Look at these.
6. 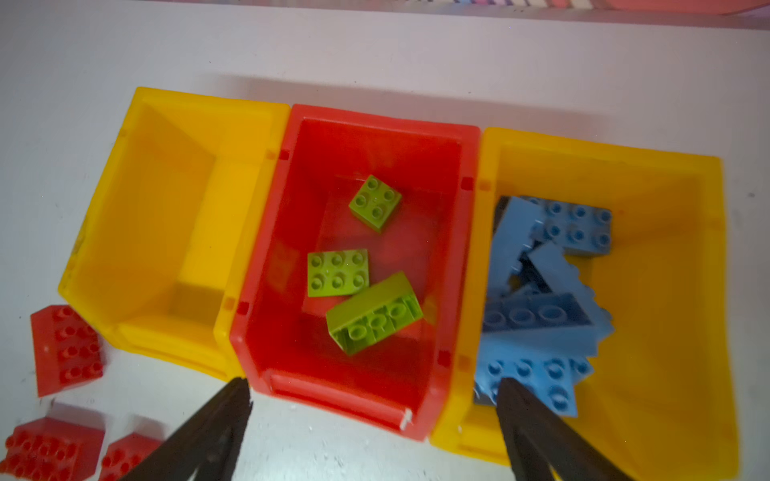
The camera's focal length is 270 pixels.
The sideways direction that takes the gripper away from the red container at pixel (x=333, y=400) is right.
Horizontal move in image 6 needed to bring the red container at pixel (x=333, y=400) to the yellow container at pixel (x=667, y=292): right.
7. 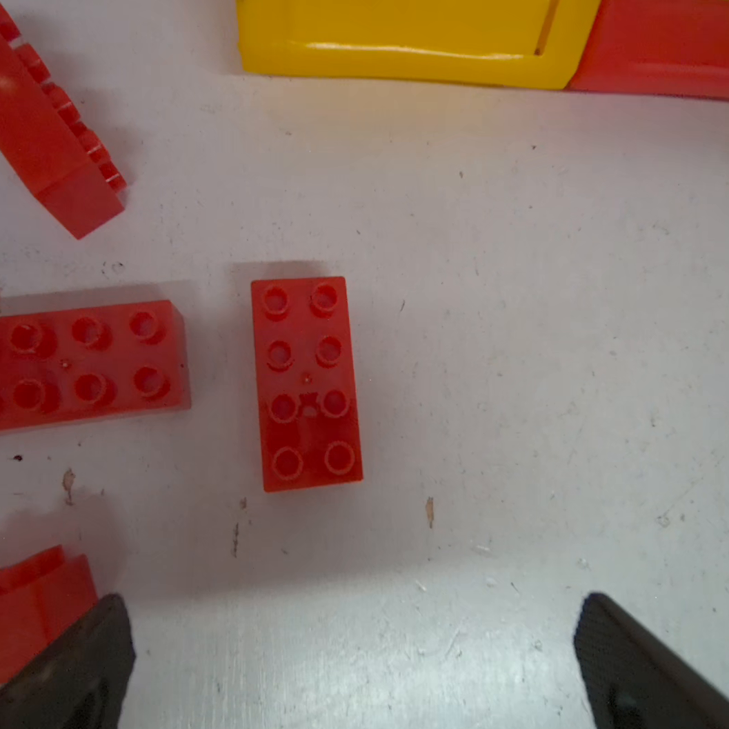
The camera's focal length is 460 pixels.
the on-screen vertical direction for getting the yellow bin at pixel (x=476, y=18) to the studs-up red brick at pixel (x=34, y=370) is down
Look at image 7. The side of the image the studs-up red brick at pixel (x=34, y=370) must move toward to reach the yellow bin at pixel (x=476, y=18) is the right.
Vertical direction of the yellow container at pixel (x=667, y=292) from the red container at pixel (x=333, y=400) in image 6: up
